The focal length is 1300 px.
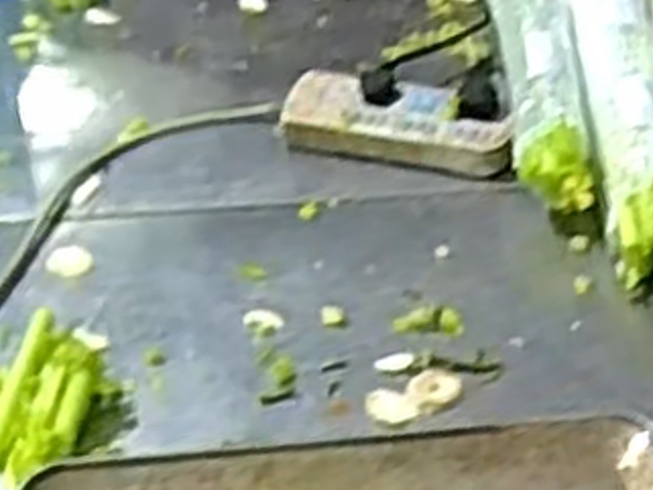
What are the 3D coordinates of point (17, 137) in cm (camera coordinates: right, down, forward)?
(-24.5, -8.6, 105.0)

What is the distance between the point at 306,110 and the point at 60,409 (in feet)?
1.194

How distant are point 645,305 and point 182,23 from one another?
0.527m

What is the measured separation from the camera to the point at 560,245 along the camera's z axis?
36.45 inches

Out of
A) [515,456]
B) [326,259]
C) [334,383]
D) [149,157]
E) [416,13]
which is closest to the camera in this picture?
[515,456]

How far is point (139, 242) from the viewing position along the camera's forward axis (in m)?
0.953

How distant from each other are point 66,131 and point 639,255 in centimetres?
46.7

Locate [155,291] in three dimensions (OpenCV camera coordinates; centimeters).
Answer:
(-11.9, 3.3, 91.3)

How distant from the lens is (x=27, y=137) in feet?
3.437

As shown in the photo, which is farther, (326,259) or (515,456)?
(326,259)

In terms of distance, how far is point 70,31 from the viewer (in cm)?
118.2

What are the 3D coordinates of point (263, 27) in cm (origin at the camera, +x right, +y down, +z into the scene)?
(-5.7, -19.6, 117.7)

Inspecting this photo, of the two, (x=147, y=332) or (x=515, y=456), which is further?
(x=147, y=332)

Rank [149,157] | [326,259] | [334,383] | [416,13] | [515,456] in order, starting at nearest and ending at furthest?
[515,456]
[334,383]
[326,259]
[149,157]
[416,13]

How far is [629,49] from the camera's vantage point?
1.019m

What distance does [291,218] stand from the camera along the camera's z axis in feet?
3.165

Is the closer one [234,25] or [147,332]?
[147,332]

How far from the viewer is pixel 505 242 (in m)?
0.933

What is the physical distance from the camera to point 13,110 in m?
1.077

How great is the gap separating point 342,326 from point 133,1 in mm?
489

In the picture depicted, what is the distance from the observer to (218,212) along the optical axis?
0.977 metres

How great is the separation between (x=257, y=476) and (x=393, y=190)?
367 mm

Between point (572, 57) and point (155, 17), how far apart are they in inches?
15.78
